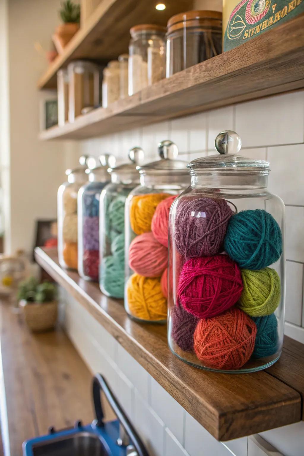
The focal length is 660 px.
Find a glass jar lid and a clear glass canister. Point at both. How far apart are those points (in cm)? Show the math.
Glass jar lid: at (229, 159), depth ≈ 83.9 cm
Clear glass canister: at (228, 264), depth ≈ 81.4 cm
Difference across the image ≈ 13.1 cm
Depth difference = 83.9 - 81.4 = 2.5 cm
Distance = sqrt(difference across the image^2 + depth difference^2) = sqrt(13.1^2 + 2.5^2) = 13.3 cm
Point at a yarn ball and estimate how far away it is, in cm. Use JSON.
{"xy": [225, 340], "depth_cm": 81.3}
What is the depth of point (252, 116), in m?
1.040
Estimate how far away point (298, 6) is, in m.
0.759
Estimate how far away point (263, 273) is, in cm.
82.9
